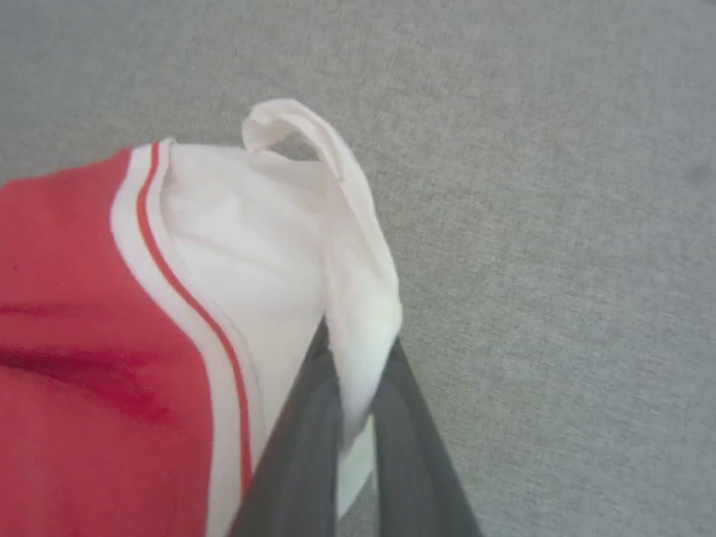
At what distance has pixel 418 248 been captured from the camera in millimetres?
157

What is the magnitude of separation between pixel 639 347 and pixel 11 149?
0.286 m

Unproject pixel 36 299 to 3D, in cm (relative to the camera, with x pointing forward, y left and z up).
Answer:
(13.5, 12.5, -1.2)

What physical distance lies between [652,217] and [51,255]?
256 millimetres

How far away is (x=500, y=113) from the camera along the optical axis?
0.171 metres

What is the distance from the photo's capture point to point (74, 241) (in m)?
0.139

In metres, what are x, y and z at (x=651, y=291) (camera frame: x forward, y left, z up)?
(0.163, -0.128, -0.010)

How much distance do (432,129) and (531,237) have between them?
0.065 meters

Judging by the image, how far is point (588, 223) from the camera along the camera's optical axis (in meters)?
0.165

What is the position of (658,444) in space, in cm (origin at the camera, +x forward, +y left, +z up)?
(15.5, -12.5, -7.4)

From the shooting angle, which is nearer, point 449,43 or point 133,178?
point 133,178

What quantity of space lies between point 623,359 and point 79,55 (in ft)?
0.909

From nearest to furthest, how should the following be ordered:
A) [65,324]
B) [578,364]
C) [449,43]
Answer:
[65,324], [578,364], [449,43]

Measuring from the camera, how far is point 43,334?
0.134m

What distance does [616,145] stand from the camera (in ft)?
0.568

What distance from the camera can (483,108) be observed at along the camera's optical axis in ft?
0.561

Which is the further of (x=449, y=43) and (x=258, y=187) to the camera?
(x=449, y=43)

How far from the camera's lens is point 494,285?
0.517ft

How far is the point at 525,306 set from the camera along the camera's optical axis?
15.7 centimetres

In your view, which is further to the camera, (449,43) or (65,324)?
(449,43)

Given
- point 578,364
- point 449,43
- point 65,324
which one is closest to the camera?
point 65,324

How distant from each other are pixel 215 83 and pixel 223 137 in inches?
1.07

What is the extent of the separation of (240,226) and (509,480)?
0.146 metres
